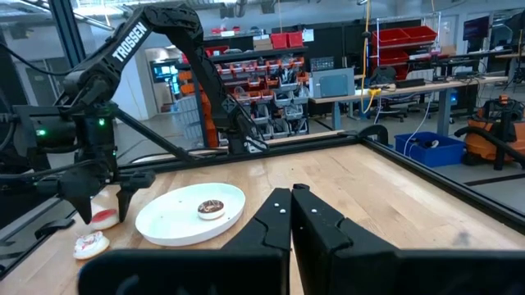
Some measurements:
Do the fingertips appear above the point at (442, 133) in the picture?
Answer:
No.
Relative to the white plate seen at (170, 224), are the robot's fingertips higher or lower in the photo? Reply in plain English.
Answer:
In the photo, the robot's fingertips appear higher than the white plate seen at (170, 224).
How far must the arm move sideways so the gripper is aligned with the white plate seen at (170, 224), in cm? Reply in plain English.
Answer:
The sideways correction needed to align the end effector with the white plate is 17.4 cm left.
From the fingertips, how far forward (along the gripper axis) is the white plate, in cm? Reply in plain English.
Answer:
Only counting the approach direction, the white plate is forward of the fingertip plane by 29.0 cm.
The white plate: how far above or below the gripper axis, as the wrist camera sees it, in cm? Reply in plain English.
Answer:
In the tool frame, the up-or-down offset from the tool line to the white plate is 23.3 cm down.
